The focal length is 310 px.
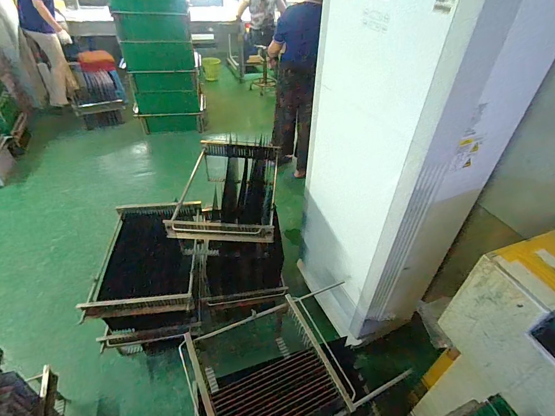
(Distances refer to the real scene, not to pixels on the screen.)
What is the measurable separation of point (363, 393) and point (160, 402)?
0.886 metres

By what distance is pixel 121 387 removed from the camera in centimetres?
146.0

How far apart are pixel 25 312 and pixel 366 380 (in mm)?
1727

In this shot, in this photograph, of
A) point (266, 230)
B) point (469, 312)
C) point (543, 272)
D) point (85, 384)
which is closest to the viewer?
point (543, 272)

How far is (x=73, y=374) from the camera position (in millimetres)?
1487

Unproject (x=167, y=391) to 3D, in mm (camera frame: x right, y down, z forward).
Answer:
(-489, 822, 1432)

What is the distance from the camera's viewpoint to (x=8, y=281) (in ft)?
6.042

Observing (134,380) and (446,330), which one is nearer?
(446,330)

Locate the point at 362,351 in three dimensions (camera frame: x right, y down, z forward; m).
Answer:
(0.376, 0.635, 1.368)

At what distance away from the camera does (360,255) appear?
127.7cm

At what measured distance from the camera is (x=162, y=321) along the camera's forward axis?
150.4cm

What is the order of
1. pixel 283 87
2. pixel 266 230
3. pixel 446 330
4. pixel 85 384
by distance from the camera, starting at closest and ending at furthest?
1. pixel 446 330
2. pixel 266 230
3. pixel 85 384
4. pixel 283 87

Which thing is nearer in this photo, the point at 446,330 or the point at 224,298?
the point at 446,330

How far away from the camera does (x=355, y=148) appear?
3.741ft

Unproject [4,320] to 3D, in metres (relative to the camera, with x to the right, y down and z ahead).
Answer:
(-1.357, 0.562, 1.628)

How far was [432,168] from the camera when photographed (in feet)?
2.860

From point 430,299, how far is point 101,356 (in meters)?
1.669

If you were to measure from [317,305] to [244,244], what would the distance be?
549mm

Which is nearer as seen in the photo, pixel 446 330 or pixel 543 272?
pixel 543 272

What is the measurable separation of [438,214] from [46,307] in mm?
2040

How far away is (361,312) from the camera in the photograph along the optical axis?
1.398m

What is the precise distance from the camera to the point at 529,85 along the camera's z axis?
0.833 metres

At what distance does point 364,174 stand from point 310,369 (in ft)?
2.344
